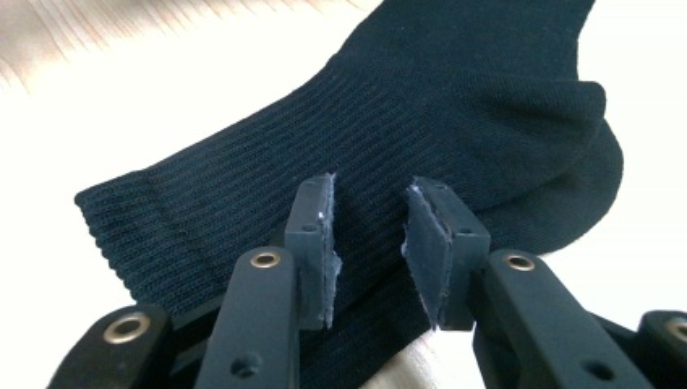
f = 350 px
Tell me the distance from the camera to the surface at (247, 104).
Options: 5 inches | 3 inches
5 inches
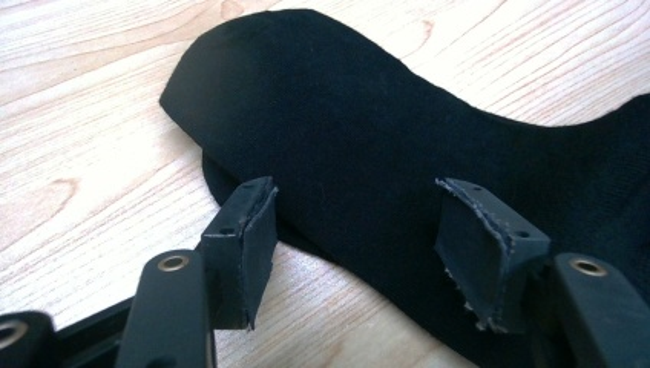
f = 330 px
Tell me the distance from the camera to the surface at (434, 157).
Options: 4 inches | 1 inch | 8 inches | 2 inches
4 inches
